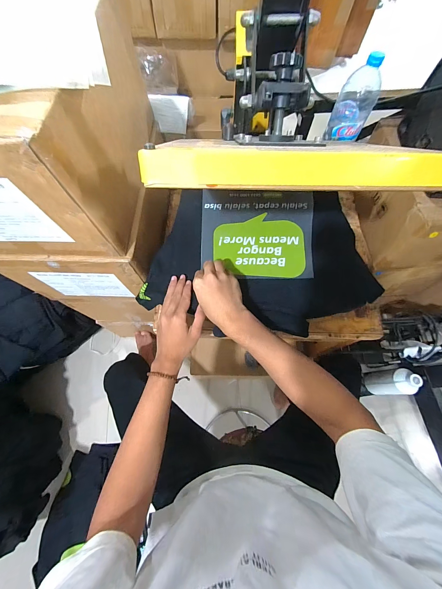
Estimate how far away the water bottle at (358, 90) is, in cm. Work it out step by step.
Edges: (380, 51), (335, 141)
Physical size ≈ 23.7 cm
Apparent size = √((380 - 335)² + (141 - 51)²) = 101 px
Focal length ≈ 240 px
Depth = focal length × physical size / apparent size = 240 × 23.7 / 101 = 56.3 cm
